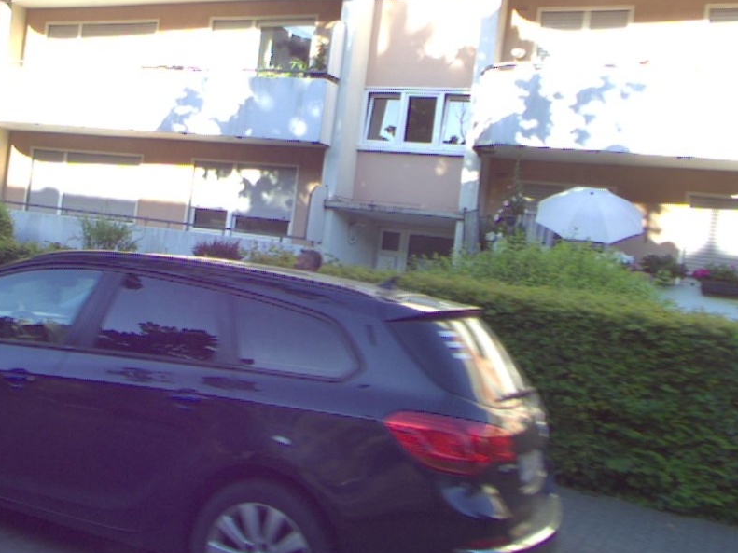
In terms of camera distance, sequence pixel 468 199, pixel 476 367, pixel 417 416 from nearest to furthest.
pixel 417 416, pixel 476 367, pixel 468 199

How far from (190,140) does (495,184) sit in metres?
6.02

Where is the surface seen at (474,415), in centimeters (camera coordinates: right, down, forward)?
(40, 53, 380)

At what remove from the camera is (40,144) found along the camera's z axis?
63.7 feet

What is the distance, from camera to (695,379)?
7654 mm

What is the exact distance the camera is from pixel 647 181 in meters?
15.2

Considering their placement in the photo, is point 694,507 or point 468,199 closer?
point 694,507

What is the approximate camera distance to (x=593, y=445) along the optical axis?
7959mm

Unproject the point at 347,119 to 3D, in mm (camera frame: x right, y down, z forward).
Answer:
(-424, -2679, 16506)

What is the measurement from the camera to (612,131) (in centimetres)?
1390

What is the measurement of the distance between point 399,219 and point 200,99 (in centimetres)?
419

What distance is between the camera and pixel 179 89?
16725 millimetres

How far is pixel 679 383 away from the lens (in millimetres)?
7714

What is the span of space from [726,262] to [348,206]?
5.80 m

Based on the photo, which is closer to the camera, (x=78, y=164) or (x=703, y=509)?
(x=703, y=509)

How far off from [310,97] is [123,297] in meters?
12.1

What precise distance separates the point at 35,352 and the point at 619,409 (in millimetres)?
5018

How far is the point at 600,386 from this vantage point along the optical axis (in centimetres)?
785

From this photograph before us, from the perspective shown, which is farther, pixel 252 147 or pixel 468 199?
pixel 252 147

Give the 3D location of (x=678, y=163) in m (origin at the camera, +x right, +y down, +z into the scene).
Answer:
(4.44, -1.62, 14.65)

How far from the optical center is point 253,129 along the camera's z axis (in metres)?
16.3

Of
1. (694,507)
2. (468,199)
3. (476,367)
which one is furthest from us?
(468,199)

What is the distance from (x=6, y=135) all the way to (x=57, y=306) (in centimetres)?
1602
